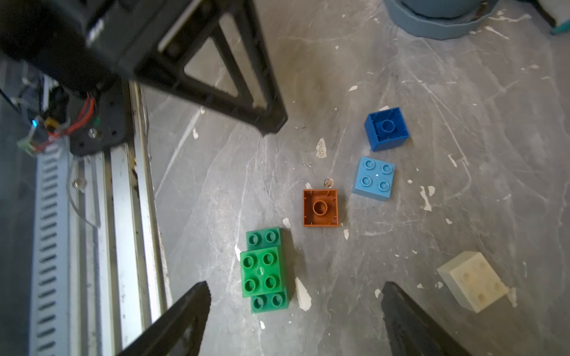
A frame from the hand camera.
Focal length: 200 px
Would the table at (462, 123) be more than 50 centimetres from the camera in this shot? No
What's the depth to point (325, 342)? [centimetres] 17.5 centimetres
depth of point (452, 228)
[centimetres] 19.1 centimetres
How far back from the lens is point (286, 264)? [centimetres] 19.1 centimetres
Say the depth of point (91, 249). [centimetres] 20.6 centimetres
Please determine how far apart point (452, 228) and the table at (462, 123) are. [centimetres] 10.8 centimetres
